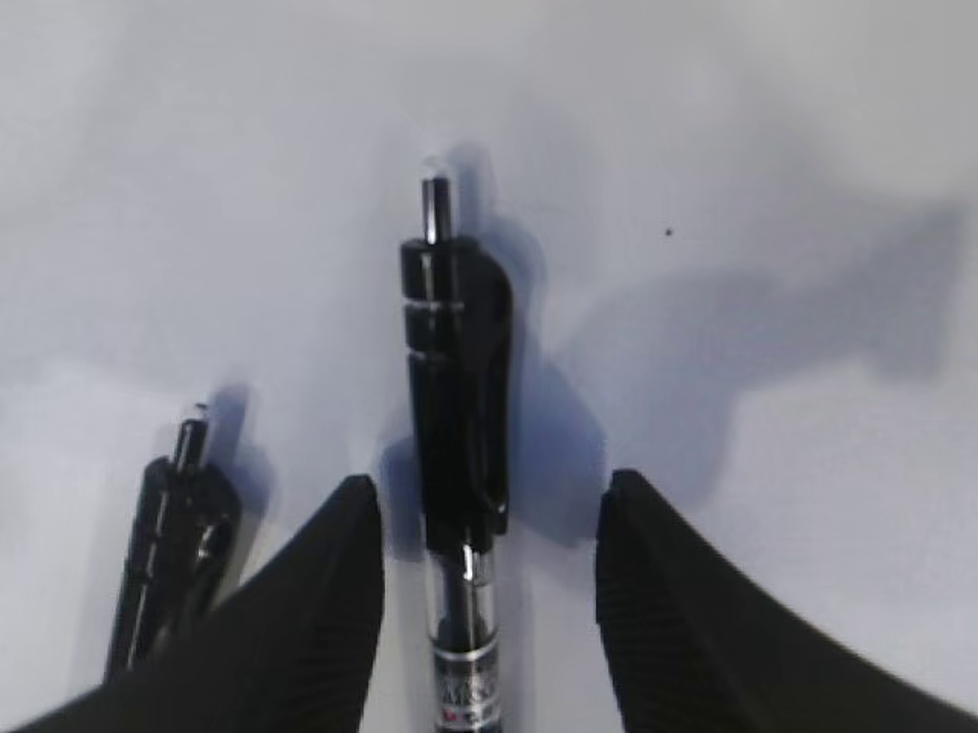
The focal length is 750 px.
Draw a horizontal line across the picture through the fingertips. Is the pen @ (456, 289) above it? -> Yes.
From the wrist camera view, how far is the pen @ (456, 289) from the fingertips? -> About 36 mm.
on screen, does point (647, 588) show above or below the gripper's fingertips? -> Below.
